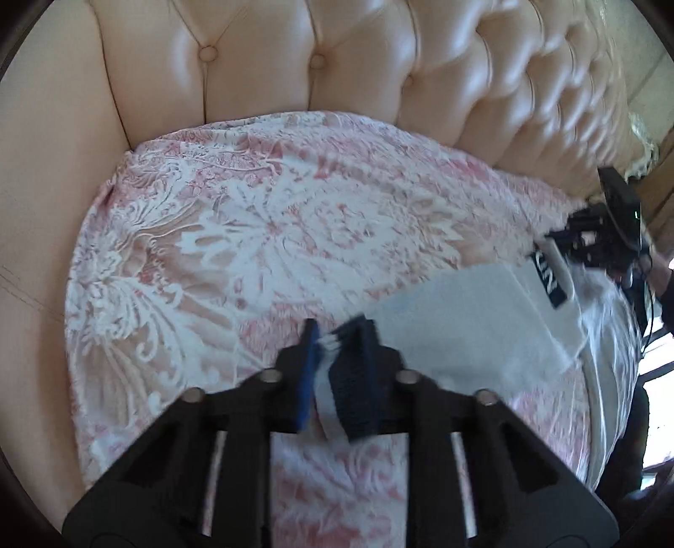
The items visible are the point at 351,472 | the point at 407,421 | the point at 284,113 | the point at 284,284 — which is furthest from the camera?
the point at 284,113

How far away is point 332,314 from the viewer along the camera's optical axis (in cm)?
14.3

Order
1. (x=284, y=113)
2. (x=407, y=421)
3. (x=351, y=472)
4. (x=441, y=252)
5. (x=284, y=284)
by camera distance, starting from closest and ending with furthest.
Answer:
(x=407, y=421), (x=351, y=472), (x=284, y=284), (x=441, y=252), (x=284, y=113)

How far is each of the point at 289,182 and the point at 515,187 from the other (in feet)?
1.26

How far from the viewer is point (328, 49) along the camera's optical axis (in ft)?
0.70

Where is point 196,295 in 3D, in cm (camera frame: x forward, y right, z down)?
(13.0, -7.9, 1.5)

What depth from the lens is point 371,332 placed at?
107 mm

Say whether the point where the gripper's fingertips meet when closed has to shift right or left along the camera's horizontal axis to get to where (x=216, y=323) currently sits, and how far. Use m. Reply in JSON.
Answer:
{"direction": "left", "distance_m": 0.065}

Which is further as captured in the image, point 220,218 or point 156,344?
point 220,218

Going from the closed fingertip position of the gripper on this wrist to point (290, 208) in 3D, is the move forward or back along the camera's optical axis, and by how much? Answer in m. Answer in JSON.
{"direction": "forward", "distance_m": 0.044}

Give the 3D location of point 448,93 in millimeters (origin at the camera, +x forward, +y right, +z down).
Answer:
(266, 148, -233)

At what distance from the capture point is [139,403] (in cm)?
9.3

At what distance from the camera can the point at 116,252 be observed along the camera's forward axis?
12.6cm

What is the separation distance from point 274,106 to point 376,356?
0.28 metres

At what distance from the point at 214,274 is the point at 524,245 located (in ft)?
1.03

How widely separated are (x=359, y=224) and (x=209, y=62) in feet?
0.79

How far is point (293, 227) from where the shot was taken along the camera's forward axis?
0.17 metres

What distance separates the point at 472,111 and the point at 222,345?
423mm

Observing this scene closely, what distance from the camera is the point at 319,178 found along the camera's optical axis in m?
0.20

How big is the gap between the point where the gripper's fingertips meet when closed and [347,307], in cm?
2.2

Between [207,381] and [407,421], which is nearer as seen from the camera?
[407,421]

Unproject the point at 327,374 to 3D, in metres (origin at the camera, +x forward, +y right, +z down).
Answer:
(0.120, -0.005, 0.052)

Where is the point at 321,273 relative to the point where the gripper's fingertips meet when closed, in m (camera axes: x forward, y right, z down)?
(0.024, -0.009, -0.031)

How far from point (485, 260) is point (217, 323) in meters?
0.21

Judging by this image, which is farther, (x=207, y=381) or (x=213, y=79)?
(x=213, y=79)

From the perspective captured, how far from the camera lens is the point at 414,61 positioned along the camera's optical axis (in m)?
0.23

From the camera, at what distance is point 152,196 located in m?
0.16
